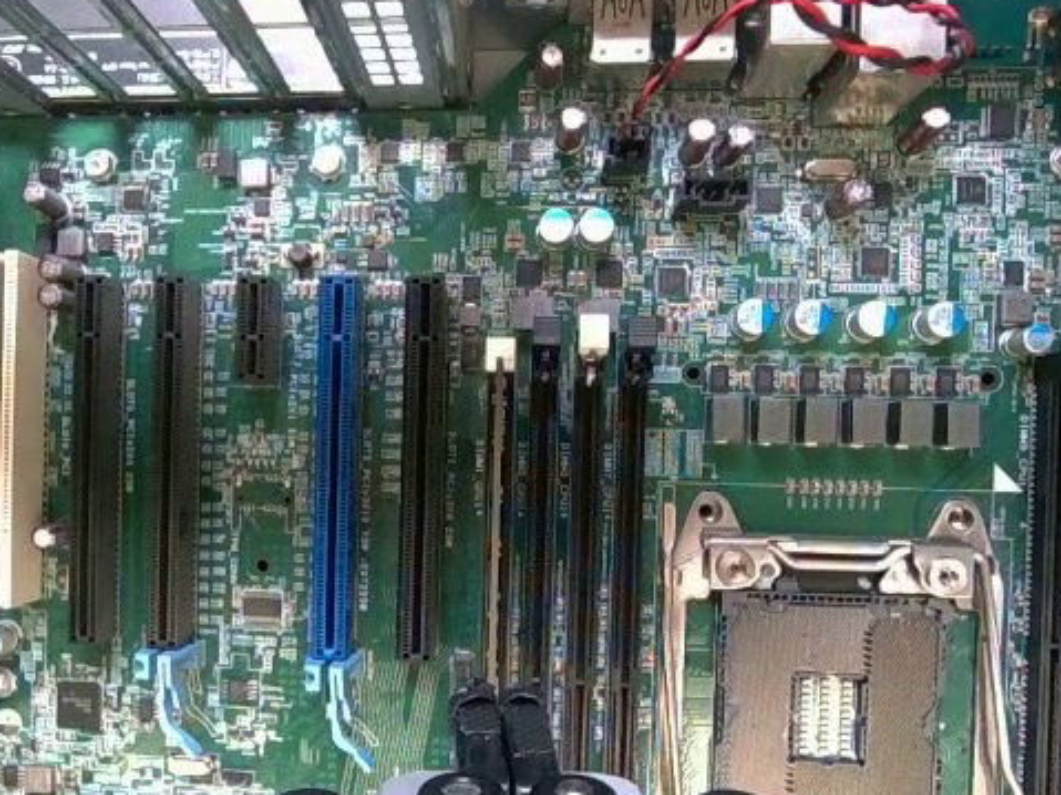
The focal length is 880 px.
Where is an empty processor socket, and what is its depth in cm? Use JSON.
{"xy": [829, 698], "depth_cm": 20.1}
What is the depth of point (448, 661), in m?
0.212
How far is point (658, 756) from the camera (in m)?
0.205
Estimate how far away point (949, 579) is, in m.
0.195
